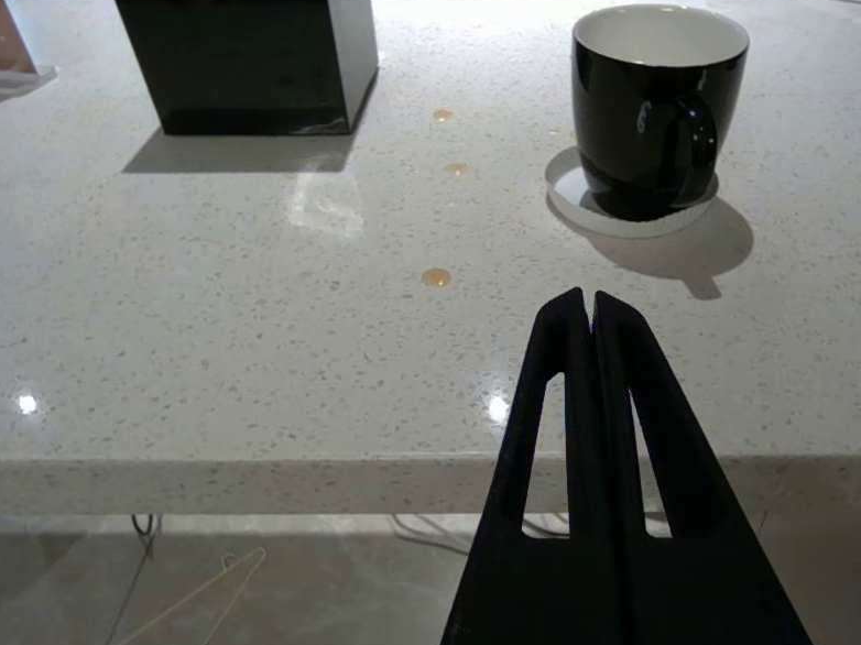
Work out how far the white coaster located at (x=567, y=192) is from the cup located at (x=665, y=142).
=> 83 millimeters
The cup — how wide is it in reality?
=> 81 millimeters
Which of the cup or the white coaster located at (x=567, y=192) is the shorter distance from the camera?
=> The cup
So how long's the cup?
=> 121 millimeters
